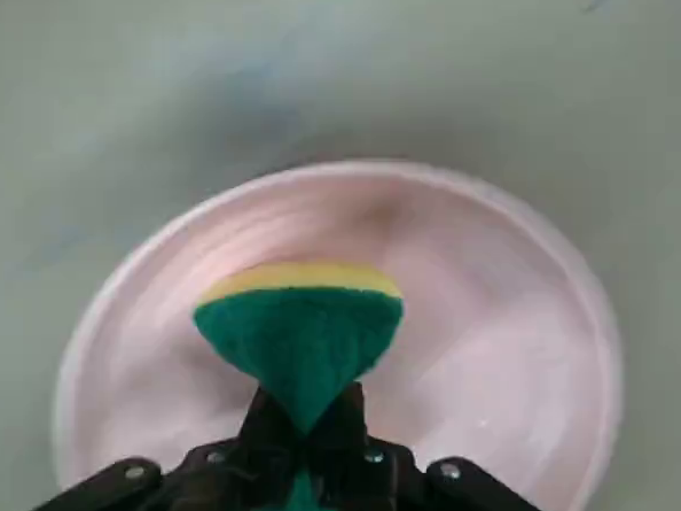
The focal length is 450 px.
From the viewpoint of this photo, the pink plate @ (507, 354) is 177 millimetres away.
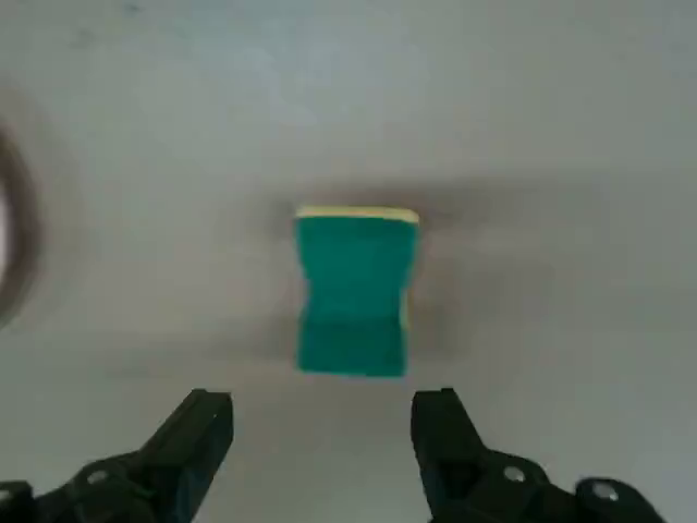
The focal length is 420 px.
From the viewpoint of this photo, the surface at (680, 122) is 239 millimetres away.
